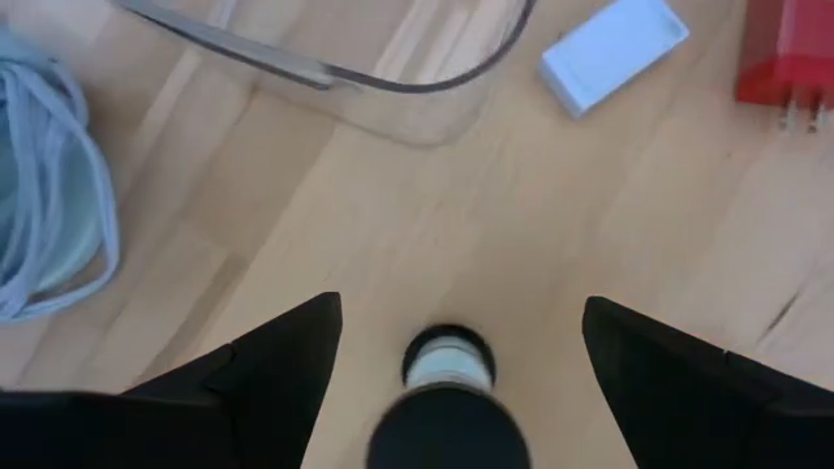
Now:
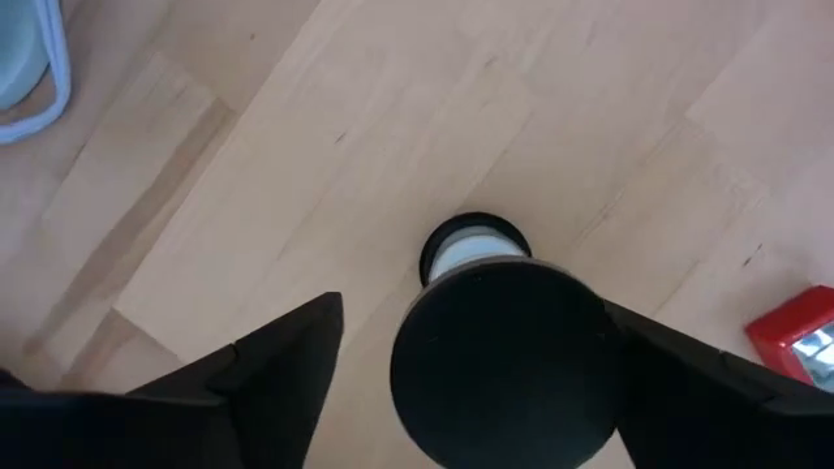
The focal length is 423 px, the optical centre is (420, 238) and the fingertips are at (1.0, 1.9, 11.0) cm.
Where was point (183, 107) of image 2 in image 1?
[204, 264]
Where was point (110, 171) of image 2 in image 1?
[146, 320]
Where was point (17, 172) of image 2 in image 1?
[71, 328]
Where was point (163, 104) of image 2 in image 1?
[189, 263]
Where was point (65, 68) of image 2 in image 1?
[116, 241]
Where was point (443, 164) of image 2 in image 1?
[411, 289]
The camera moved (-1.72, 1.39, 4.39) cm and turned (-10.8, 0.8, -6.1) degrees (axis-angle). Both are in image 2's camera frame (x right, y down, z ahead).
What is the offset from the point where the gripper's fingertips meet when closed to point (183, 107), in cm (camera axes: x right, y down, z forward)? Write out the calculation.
Same point in image 1: (204, 264)
Lens distortion: small
Corrected for the turn = (204, 264) rotated by (10.8, -0.8, 6.1) degrees = (197, 160)
Disparity in y = 160 - 107 = 53 px
Pixels from centre = 160 - 238 = -78 px
Depth = (focal length * move down - pixels from centre * move ahead) / disparity = (423 * 1.39 - (-78) * 4.39) / 53 = (587.97 - (-342.42)) / 53 = 930.39 / 53 = 17.6 cm
Right of the camera = (x - centre x) * depth / focal length = (183 - 420) * 17.6 / 423 = -9.9 cm
Down from the camera = (y - centre y) * depth / focal length = (107 - 238) * 17.6 / 423 = -5.5 cm
From the fingertips = (right, down, depth) - fingertips = (-9.9, -5.5, 17.6) - (1.0, 1.9, 11.0) = (-10.9, -7.4, 6.6) cm
Would the fingertips close on that exact spot? no
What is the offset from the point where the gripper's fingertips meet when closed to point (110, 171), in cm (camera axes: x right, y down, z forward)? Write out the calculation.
Same point in image 1: (146, 320)
Lens distortion: small
Corrected for the turn = (146, 320) rotated by (10.8, -0.8, 6.1) degrees = (138, 210)
Disparity in y = 210 - 171 = 39 px
Pixels from centre = 210 - 238 = -28 px
Depth = (focal length * move down - pixels from centre * move ahead) / disparity = (423 * 1.39 - (-28) * 4.39) / 39 = (587.97 - (-122.92)) / 39 = 710.89 / 39 = 18.2 cm
Right of the camera ~ -13.5 cm
Down from the camera ~ -2.9 cm
From the fingertips = (right, down, depth) - fingertips = (-13.5, -2.9, 18.2) - (1.0, 1.9, 11.0) = (-14.5, -4.8, 7.2) cm
Would the fingertips close on that exact spot? no
